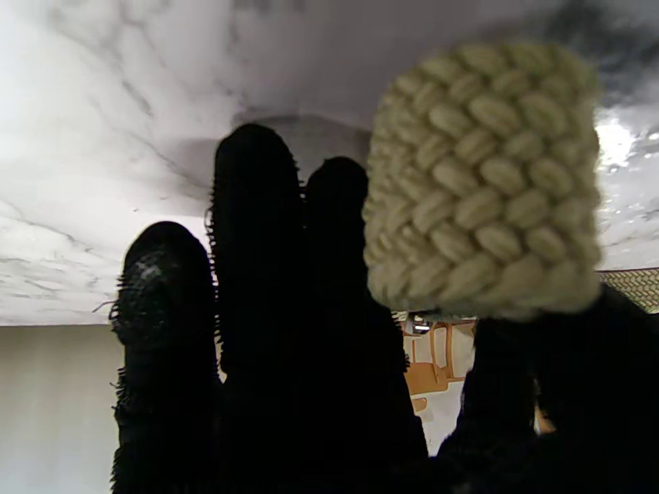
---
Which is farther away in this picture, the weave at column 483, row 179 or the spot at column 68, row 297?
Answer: spot at column 68, row 297
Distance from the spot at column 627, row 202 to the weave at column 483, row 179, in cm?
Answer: 11
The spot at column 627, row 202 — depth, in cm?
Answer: 13
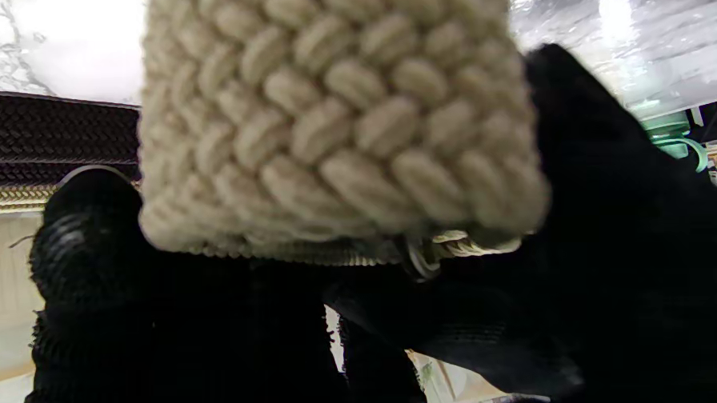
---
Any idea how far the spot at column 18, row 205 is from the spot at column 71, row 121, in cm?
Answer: 15
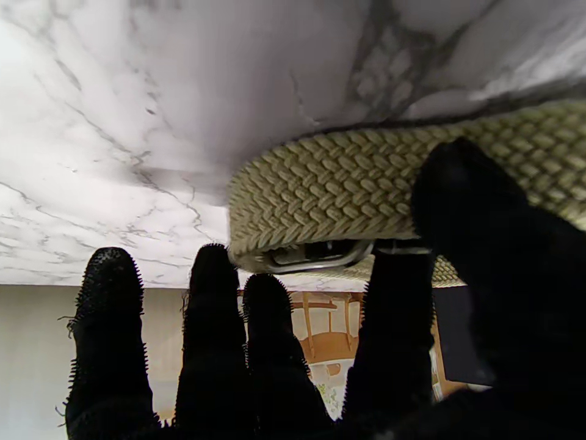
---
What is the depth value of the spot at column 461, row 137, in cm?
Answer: 9
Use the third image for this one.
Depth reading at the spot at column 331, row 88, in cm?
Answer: 9
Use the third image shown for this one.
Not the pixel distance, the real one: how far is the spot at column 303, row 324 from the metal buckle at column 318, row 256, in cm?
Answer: 61
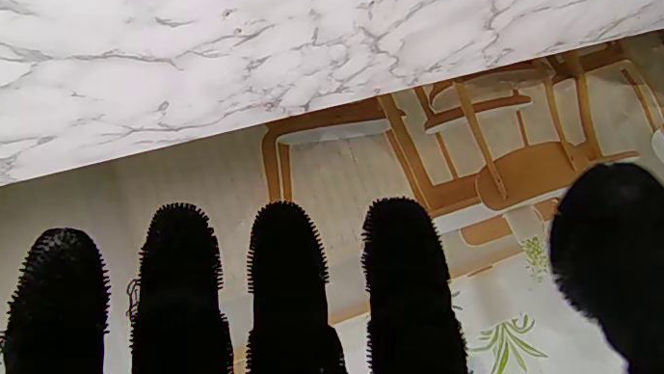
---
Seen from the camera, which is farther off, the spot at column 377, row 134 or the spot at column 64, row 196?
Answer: spot at column 377, row 134
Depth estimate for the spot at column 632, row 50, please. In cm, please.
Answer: 73
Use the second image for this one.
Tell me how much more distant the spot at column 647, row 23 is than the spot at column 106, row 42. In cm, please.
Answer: 13
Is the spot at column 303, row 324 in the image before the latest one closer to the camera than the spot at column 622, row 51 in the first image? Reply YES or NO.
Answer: NO.
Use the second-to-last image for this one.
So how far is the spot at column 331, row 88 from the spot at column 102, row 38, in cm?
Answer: 5
